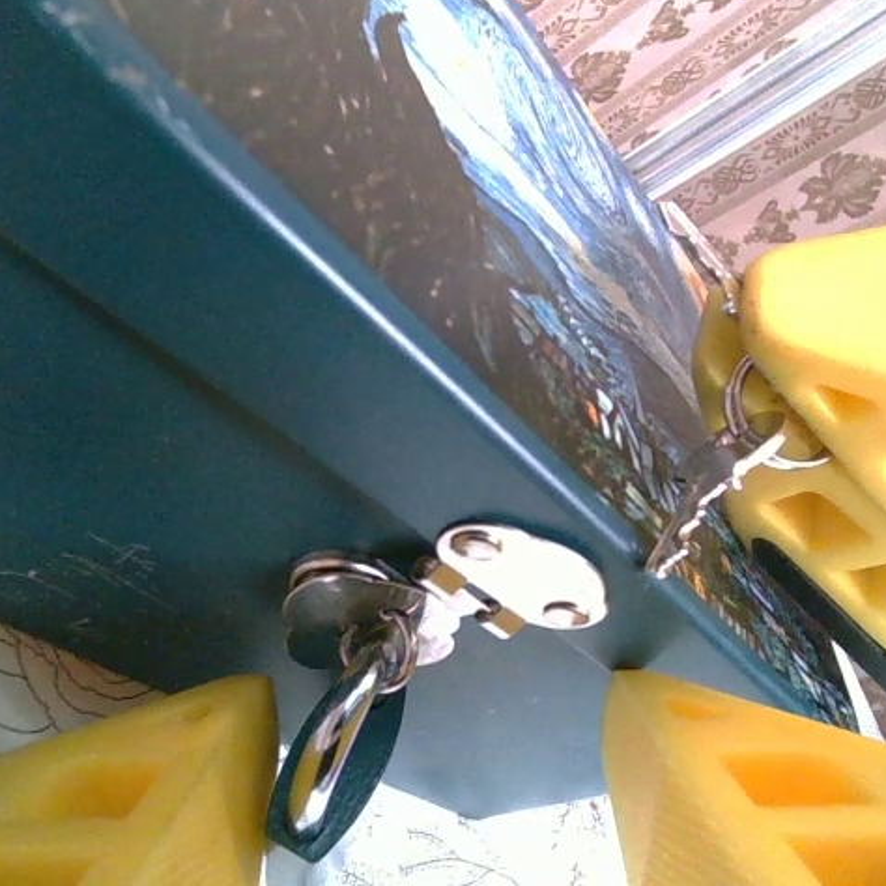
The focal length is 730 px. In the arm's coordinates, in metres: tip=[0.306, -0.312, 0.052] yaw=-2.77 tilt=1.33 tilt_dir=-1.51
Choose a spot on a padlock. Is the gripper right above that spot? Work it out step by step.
Padlock: pixel (322, 763)
Where the gripper would land: (437, 705)
Gap right in the image ~ -0.016 m
Gap up in the image ~ -0.010 m
Image right, in the arm's axes = (cos(yaw), sin(yaw)) = (cos(-2.77), sin(-2.77)) = (-0.932, -0.363)
Image up, in the arm's axes = (-sin(yaw), cos(yaw)) = (0.363, -0.932)
Move = gap right * image right + gap up * image up = -0.016 * (-0.932, -0.363) + (-0.010) * (0.363, -0.932) = (0.011, 0.015) m
Target = tip + move = (0.306, -0.312) + (0.011, 0.015) = (0.317, -0.297) m
Distance to move = sqrt(0.011**2 + 0.015**2) = 0.019 m
Lined up (within 0.02 m)? 0.019 < 0.02, so yes
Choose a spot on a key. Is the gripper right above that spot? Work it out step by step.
Key: pixel (690, 503)
Where the gripper would land: (437, 705)
Gap right in the image ~ -0.005 m (as if seen from straight overhead; perspective puts the point's pixel right of the landing spot)
Gap up in the image ~ 0.010 m
Image right, in the arm's axes = (cos(yaw), sin(yaw)) = (cos(-2.77), sin(-2.77)) = (-0.932, -0.363)
Image up, in the arm's axes = (-sin(yaw), cos(yaw)) = (0.363, -0.932)
Move = gap right * image right + gap up * image up = -0.005 * (-0.932, -0.363) + 0.010 * (0.363, -0.932) = (0.008, -0.008) m
Target = tip + move = (0.306, -0.312) + (0.008, -0.008) = (0.314, -0.320) m
Distance to move = sqrt(0.008**2 + (-0.008)**2) = 0.011 m
Lined up (within 0.02 m)? 0.011 < 0.02, so yes
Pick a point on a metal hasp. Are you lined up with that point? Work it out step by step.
Metal hasp: pixel (520, 576)
Where the gripper would land: (437, 705)
Gap right in the image ~ -0.018 m (as if seen from straight overhead; perspective puts the point's pixel right of the landing spot)
Gap up in the image ~ 0.002 m
Image right, in the arm's axes = (cos(yaw), sin(yaw)) = (cos(-2.77), sin(-2.77)) = (-0.932, -0.363)
Image up, in the arm's axes = (-sin(yaw), cos(yaw)) = (0.363, -0.932)
Move = gap right * image right + gap up * image up = -0.018 * (-0.932, -0.363) + 0.002 * (0.363, -0.932) = (0.018, 0.005) m
Target = tip + move = (0.306, -0.312) + (0.018, 0.005) = (0.324, -0.307) m
Distance to move = sqrt(0.018**2 + 0.005**2) = 0.019 m
Lined up (within 0.02 m)? 0.019 < 0.02, so yes
